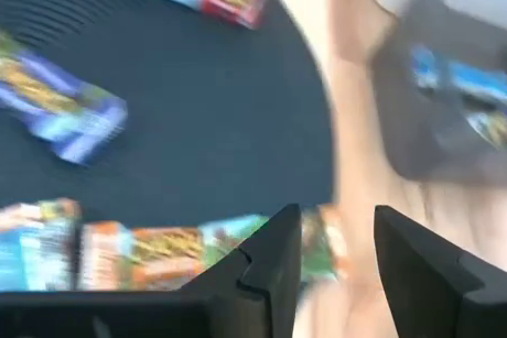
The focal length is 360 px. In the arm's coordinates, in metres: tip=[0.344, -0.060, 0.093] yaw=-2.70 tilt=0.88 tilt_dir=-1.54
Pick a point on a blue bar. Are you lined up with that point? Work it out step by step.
Blue bar: at (46, 95)
Going straight down, the gripper lands at: (240, 262)
Offset right in the image ≈ -0.105 m
Offset up in the image ≈ 0.068 m
Image right, in the arm's axes = (cos(yaw), sin(yaw)) = (cos(-2.70), sin(-2.70)) = (-0.904, -0.427)
Image up, in the arm's axes = (-sin(yaw), cos(yaw)) = (0.427, -0.904)
Move = offset right * image right + offset up * image up = -0.105 * (-0.904, -0.427) + 0.068 * (0.427, -0.904) = (0.124, -0.017) m
Goal = tip + move = (0.344, -0.060) + (0.124, -0.017) = (0.468, -0.077) m
Length of the move = sqrt(0.124^2 + (-0.017)^2) = 0.125 m
Lined up (within 0.02 m)? 0.125 >= 0.02, so no
